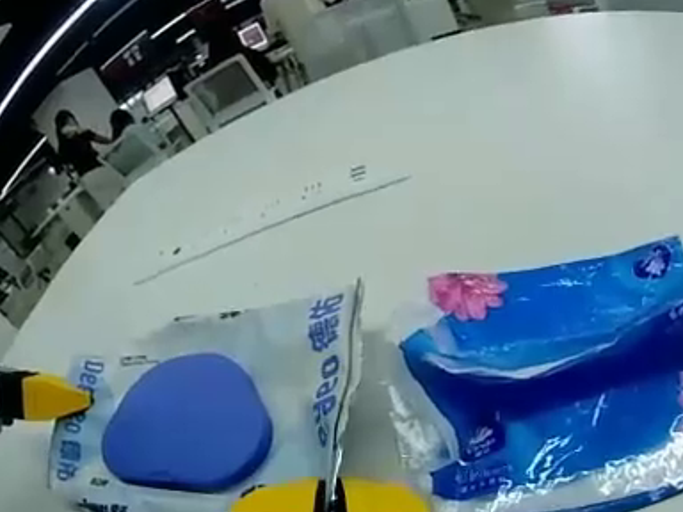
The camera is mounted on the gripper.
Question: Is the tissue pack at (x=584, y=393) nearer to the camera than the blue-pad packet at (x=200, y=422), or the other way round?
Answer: the tissue pack

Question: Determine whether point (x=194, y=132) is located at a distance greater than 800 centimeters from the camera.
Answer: no

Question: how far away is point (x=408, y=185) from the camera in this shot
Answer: 26.5 centimeters

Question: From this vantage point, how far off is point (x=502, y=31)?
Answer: 60.0 centimeters

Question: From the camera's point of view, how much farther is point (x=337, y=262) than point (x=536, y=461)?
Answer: 13.7 centimeters

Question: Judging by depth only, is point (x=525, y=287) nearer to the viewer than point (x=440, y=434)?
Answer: no

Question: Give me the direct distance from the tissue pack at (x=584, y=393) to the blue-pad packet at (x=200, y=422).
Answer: 15.9 centimeters

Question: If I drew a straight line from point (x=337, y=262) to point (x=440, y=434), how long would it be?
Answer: 13.9 centimeters

